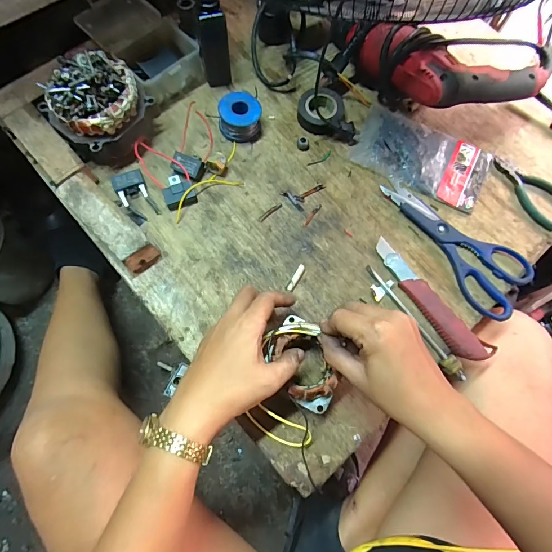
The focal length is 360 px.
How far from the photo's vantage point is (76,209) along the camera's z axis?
1.319ft

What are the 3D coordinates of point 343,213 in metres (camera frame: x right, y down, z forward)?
(0.084, -0.078, 0.446)

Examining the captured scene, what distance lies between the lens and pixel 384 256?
0.427m

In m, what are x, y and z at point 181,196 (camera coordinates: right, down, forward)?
(-0.112, -0.094, 0.430)

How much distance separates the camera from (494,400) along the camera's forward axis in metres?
0.417

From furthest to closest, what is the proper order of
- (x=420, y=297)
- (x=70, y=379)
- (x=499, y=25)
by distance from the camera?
(x=499, y=25) → (x=70, y=379) → (x=420, y=297)

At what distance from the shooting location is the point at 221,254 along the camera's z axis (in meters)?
0.428

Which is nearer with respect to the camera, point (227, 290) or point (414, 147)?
point (227, 290)

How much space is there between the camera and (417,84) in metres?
0.422

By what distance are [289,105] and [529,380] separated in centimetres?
46.1

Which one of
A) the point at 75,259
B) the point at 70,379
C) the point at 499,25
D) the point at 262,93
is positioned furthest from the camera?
the point at 75,259

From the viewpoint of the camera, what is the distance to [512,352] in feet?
1.431

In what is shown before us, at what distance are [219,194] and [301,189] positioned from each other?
0.338 feet

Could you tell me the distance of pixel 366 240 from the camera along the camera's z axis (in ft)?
1.428

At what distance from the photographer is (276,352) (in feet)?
1.156

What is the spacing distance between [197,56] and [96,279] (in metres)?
0.417

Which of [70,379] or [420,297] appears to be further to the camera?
[70,379]

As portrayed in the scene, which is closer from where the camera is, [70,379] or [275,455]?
[275,455]

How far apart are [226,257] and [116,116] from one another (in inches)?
7.80

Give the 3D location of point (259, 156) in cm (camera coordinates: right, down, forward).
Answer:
(-2.2, -15.5, 46.9)

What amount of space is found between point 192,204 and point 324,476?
33.5 cm

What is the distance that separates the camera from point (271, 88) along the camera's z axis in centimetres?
50.5
